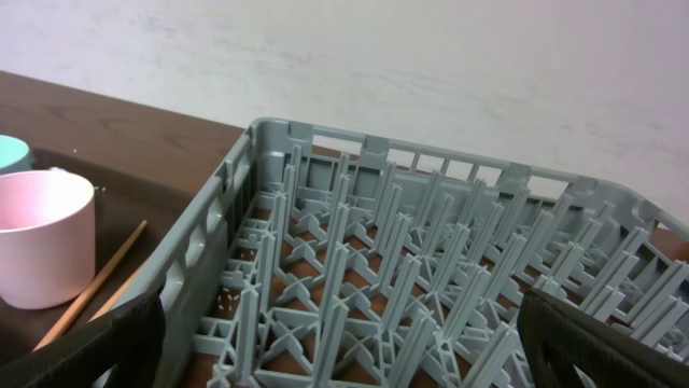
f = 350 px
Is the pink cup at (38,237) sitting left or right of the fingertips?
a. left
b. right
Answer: a
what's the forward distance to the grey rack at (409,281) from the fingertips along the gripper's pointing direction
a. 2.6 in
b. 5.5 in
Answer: b
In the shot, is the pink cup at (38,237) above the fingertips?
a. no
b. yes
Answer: b
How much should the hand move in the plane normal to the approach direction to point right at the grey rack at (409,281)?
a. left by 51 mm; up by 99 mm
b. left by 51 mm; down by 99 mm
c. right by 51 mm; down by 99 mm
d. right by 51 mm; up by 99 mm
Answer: c
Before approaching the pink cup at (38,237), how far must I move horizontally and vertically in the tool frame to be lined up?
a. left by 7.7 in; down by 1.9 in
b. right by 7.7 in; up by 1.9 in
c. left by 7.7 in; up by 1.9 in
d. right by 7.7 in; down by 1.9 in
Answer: a
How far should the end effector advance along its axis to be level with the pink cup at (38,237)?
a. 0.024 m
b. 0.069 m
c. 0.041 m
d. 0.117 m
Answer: d
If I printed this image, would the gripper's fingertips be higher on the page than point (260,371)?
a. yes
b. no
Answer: a
